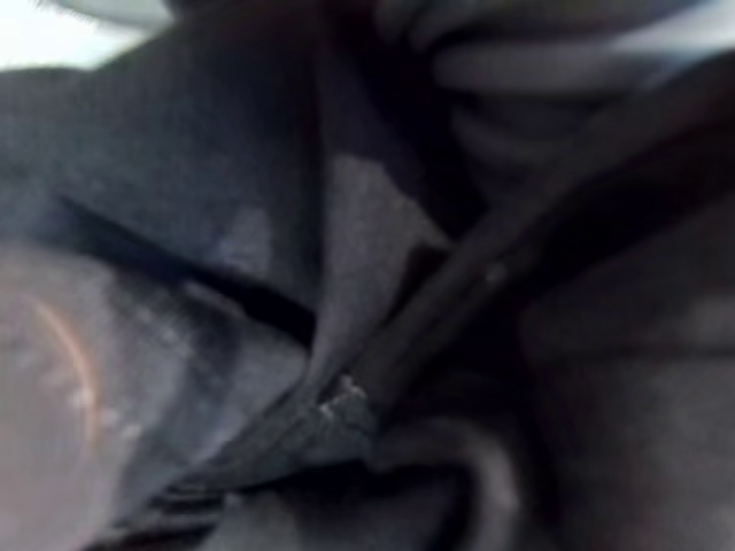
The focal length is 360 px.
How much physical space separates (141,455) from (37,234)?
5.1cm

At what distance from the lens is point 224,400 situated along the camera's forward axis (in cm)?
7.4

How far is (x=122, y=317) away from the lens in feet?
0.242

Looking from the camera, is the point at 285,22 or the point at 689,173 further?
the point at 285,22

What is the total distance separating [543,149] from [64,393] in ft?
0.342

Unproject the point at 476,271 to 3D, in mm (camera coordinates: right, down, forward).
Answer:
(19, -5, 69)

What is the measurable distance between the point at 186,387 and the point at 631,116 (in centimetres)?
9.7

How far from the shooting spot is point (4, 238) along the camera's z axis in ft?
0.242

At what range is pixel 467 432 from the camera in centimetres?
6.3

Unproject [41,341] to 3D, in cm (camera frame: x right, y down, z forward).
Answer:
(-6.7, 0.9, 7.2)

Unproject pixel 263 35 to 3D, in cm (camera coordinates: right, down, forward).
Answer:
(-2.4, -5.7, 7.8)

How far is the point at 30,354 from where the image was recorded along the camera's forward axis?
71 mm

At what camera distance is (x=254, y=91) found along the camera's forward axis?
0.253 ft

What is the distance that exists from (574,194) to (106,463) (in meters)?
0.102

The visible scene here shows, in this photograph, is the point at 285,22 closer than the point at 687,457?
No

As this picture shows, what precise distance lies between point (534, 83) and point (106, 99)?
0.089m

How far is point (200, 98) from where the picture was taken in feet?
0.258

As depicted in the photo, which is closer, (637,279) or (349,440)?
(637,279)

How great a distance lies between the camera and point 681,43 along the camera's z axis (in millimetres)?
53

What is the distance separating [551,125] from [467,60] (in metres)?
0.019

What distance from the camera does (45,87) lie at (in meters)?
0.077
